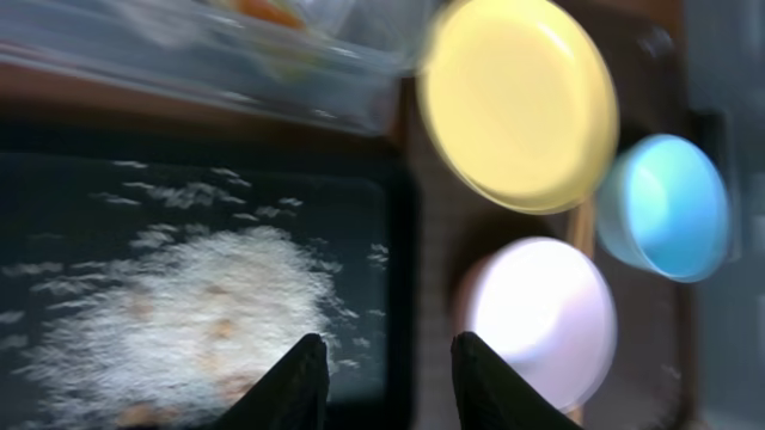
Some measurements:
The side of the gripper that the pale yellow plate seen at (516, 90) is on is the right.
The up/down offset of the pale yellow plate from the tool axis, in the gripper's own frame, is twenty-three millimetres up.
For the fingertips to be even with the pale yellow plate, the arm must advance two hundred seventy-six millimetres.
